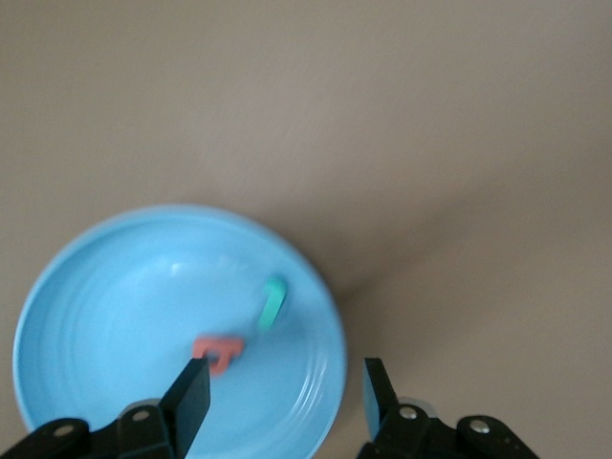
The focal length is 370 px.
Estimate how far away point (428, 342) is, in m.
0.259
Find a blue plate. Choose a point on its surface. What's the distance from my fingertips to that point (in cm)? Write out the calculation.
Where the fingertips would meet: at (285, 373), depth ≈ 16.4 cm
Blue plate: at (105, 316), depth ≈ 23.5 cm
Forward = object depth - fingertip depth = 23.5 - 16.4 = 7.1 cm
Right of the fingertips ≈ -12.0 cm
Down from the fingertips ≈ -1.0 cm
Total distance = sqrt(forward^2 + right^2 + down^2) = sqrt(7.1^2 + (-12.0)^2 + (-1.0)^2) = 14.0 cm
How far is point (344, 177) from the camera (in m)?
0.243
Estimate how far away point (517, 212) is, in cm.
25.3
